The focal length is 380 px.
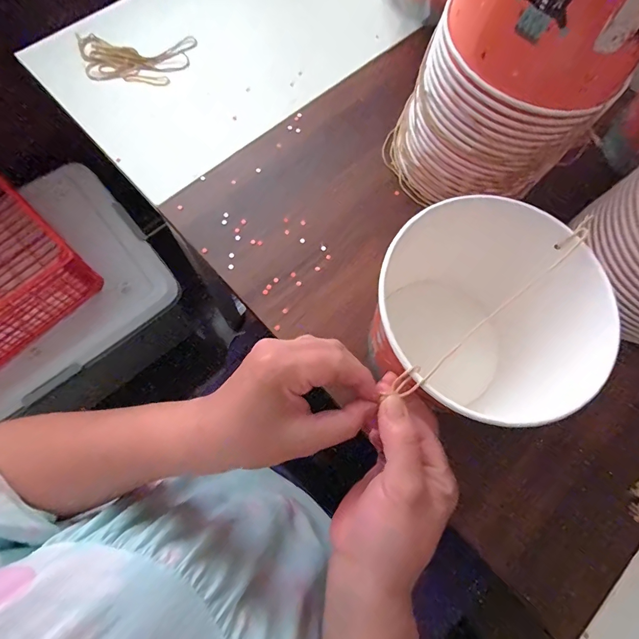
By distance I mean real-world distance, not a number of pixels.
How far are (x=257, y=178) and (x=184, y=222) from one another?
9.6 centimetres

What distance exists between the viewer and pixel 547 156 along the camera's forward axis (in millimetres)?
347

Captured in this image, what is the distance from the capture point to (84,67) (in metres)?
0.464

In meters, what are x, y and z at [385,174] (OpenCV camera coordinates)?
(0.077, -0.169, 0.443)

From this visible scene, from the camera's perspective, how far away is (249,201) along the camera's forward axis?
422 mm

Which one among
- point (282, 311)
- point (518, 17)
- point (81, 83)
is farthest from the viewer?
point (81, 83)

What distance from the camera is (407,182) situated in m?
0.441

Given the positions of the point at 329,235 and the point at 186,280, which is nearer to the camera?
the point at 329,235

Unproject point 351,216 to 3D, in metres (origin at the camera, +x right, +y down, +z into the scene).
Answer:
(0.036, -0.113, 0.420)

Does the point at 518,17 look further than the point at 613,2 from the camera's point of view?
Yes

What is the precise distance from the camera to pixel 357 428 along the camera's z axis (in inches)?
9.46

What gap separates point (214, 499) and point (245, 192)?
0.323 meters

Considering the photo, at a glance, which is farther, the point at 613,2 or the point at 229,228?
the point at 229,228

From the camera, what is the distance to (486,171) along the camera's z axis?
375 millimetres

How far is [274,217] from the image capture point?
415 mm

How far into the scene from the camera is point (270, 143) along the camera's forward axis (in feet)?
1.478

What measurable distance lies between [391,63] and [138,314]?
24.90 inches

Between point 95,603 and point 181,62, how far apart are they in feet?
1.813

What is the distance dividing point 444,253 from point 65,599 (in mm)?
350

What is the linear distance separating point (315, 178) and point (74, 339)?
24.53 inches

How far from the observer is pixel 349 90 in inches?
18.73

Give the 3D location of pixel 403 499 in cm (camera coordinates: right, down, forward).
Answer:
(4.7, 10.2, 21.5)

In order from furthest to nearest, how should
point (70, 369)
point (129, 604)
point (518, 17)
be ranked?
1. point (70, 369)
2. point (518, 17)
3. point (129, 604)
